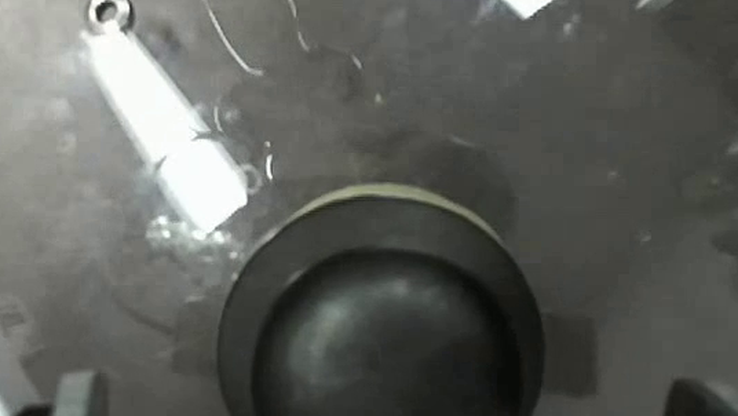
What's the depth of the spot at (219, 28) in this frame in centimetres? ~23.1 centimeters
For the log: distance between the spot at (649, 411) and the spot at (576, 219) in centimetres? ~4.6 centimeters
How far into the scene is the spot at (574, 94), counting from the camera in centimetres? ~23.5 centimeters
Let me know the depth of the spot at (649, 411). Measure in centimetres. ~23.6 centimeters
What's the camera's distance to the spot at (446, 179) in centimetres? ~23.5 centimeters
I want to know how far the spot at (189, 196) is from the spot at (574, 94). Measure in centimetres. ~8.8 centimeters
